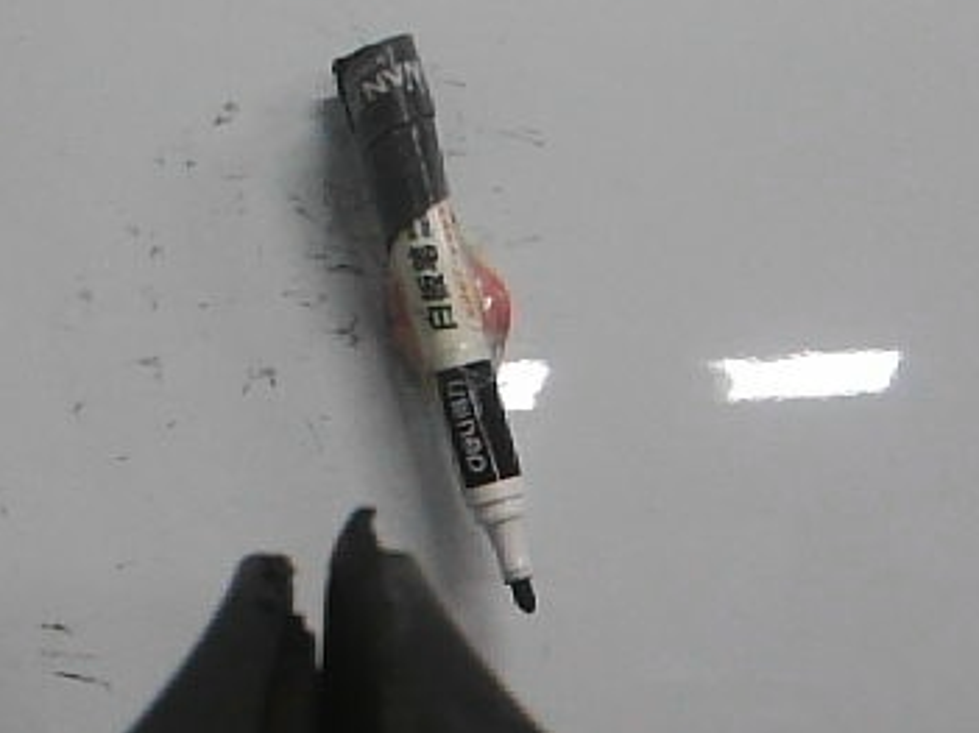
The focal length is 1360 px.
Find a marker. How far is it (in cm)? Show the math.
Position in the image: (433, 274)
Opposite edges: (365, 49), (524, 525)
Size in pixels = √((524 - 365)² + (525 - 49)²) = 502 px
True size ≈ 11.8 cm
Depth = focal length × true size / size in pixels = 1360 × 11.8 / 502 = 32.0 cm
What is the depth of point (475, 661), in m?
0.102
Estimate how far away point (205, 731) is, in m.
0.090
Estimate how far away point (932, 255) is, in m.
0.347
